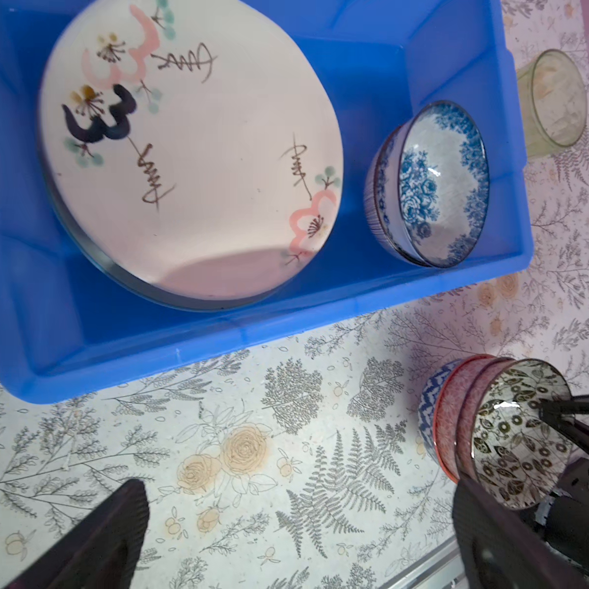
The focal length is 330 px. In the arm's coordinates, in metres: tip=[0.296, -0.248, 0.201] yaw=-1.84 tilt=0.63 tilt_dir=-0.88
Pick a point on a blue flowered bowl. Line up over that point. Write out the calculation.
Blue flowered bowl: at (432, 183)
Going straight down, the gripper lands at: (207, 385)
Offset right in the image ≈ 0.194 m
Offset up in the image ≈ 0.169 m
Image right, in the arm's axes = (cos(yaw), sin(yaw)) = (cos(-1.84), sin(-1.84)) = (-0.266, -0.964)
Image up, in the arm's axes = (-sin(yaw), cos(yaw)) = (0.964, -0.266)
Move = offset right × image right + offset up × image up = 0.194 × (-0.266, -0.964) + 0.169 × (0.964, -0.266) = (0.111, -0.232) m
Target = tip + move = (0.296, -0.248) + (0.111, -0.232) = (0.407, -0.480) m
Length of the move = √(0.111² + (-0.232)²) = 0.257 m
Lined up already (within 0.02 m)? 0.257 ≥ 0.02, so no
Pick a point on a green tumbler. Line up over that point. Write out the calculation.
Green tumbler: at (551, 100)
Going straight down, the gripper lands at: (207, 385)
Offset right in the image ≈ 0.287 m
Offset up in the image ≈ 0.236 m
Image right, in the arm's axes = (cos(yaw), sin(yaw)) = (cos(-1.84), sin(-1.84)) = (-0.266, -0.964)
Image up, in the arm's axes = (-sin(yaw), cos(yaw)) = (0.964, -0.266)
Move = offset right × image right + offset up × image up = 0.287 × (-0.266, -0.964) + 0.236 × (0.964, -0.266) = (0.151, -0.339) m
Target = tip + move = (0.296, -0.248) + (0.151, -0.339) = (0.447, -0.587) m
Length of the move = √(0.151² + (-0.339)²) = 0.371 m
Lined up already (within 0.02 m)? 0.371 ≥ 0.02, so no
